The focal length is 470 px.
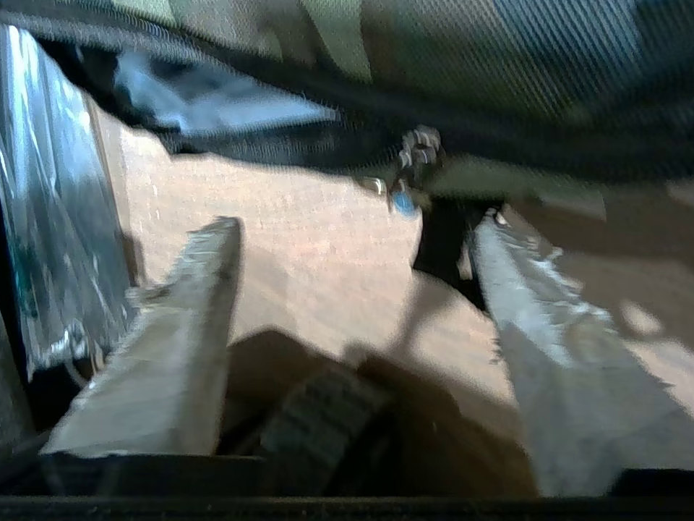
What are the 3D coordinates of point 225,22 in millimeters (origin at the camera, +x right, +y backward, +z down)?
(-37, -139, -72)

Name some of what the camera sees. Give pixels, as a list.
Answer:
- light blue zipper clip (403, 205)

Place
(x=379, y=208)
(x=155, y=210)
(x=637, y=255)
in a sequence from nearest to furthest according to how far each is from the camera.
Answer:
1. (x=637, y=255)
2. (x=379, y=208)
3. (x=155, y=210)

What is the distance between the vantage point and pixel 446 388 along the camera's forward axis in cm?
34.9

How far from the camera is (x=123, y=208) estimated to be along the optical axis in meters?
0.50

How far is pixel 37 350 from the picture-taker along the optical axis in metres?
0.56

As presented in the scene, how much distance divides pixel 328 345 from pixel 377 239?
0.379ft

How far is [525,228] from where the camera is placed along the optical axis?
0.907 ft

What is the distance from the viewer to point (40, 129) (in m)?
0.46

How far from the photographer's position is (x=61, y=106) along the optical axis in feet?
1.51

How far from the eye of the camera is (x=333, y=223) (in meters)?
0.35

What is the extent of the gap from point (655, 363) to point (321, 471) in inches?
7.85

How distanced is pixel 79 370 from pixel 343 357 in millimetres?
521

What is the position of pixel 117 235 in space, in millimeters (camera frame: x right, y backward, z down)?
(-263, -519, -28)

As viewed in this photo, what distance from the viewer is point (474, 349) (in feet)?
1.07

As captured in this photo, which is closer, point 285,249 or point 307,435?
point 307,435

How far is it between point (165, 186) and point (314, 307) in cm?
19.5

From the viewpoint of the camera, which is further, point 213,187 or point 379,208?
point 213,187
